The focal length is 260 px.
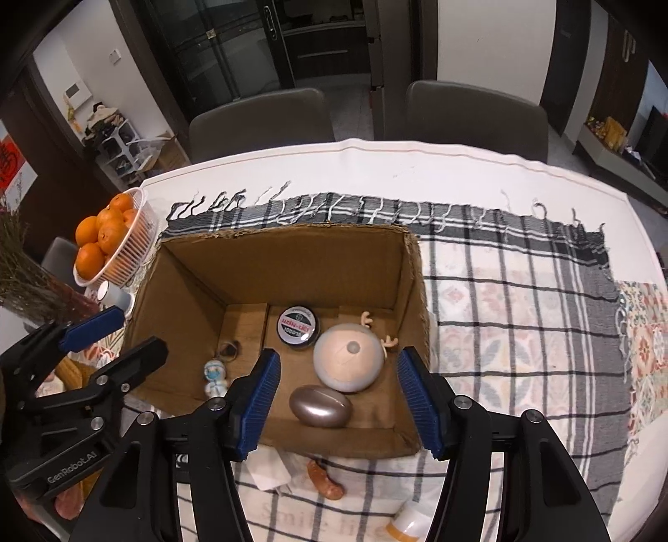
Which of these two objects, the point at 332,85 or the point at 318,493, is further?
the point at 332,85

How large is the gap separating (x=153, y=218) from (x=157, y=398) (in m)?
0.435

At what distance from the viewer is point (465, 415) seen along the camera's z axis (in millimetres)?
68

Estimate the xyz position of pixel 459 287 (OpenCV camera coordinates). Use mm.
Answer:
(155, 0, 304)

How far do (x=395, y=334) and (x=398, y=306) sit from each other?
44mm

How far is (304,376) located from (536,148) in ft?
2.246

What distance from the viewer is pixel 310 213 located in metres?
0.388

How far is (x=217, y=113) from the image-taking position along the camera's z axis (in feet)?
1.501

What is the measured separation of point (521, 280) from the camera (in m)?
0.293

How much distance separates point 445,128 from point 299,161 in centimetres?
32.4

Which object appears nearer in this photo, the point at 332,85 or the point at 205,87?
the point at 205,87

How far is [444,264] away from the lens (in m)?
0.320

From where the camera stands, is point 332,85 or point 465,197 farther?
point 332,85

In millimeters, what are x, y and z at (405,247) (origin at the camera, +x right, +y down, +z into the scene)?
(48, -28, 176)

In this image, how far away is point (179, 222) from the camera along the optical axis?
0.438 m

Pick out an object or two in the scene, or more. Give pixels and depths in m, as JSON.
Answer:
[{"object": "cardboard box", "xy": [288, 250], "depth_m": 0.206}, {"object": "silver egg-shaped case", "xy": [320, 407], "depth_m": 0.229}]

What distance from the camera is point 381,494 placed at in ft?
0.687

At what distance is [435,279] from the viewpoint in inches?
12.32
